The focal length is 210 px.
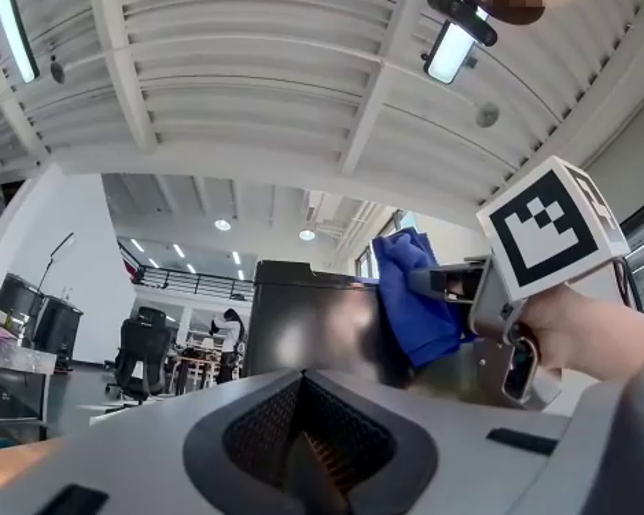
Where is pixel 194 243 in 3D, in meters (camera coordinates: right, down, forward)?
(-3.379, -0.397, 4.932)

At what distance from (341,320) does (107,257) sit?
17.099 feet

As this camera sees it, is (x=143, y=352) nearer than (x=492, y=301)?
No

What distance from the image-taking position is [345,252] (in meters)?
7.014

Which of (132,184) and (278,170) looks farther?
(132,184)

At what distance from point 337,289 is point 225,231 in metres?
5.783

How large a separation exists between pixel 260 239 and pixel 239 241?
0.571 m

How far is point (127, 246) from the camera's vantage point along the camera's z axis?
15.276 ft

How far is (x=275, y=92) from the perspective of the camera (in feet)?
4.513

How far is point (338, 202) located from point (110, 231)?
549.8 cm

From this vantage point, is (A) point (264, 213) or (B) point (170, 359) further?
(A) point (264, 213)

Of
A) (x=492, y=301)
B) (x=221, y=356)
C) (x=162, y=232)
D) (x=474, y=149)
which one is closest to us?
(x=492, y=301)

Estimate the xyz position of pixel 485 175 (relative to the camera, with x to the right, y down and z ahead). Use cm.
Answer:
(186.0, -94.2, 199.5)

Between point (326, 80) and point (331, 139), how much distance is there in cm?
51.9

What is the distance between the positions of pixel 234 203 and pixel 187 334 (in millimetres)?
3777

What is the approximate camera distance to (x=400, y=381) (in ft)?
0.664

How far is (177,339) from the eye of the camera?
463.8 centimetres

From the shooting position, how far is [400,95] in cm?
139.2

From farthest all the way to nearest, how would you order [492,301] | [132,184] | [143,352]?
1. [132,184]
2. [143,352]
3. [492,301]

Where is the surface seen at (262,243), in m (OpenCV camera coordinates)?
(-1.634, -0.392, 5.612)

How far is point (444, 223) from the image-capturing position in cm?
308.6

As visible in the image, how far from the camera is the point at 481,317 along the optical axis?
12.6 centimetres

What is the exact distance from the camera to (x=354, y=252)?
698.2 centimetres
